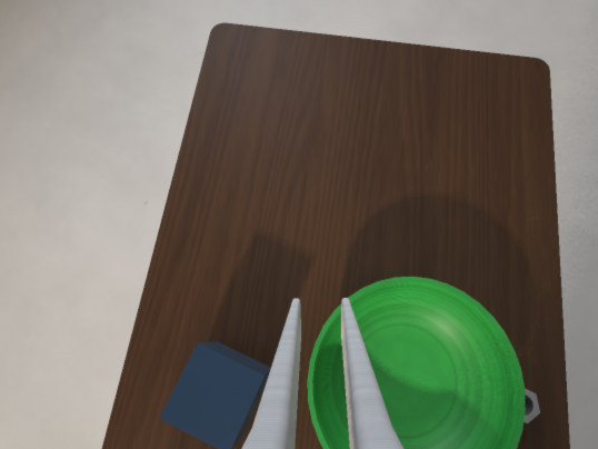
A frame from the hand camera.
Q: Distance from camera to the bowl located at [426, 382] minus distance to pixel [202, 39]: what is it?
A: -3.6 inches
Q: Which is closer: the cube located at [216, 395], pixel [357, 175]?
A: the cube located at [216, 395]
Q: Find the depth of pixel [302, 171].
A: 11.5 inches
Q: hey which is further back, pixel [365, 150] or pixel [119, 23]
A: pixel [119, 23]
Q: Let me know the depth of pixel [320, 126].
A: 11.9 inches
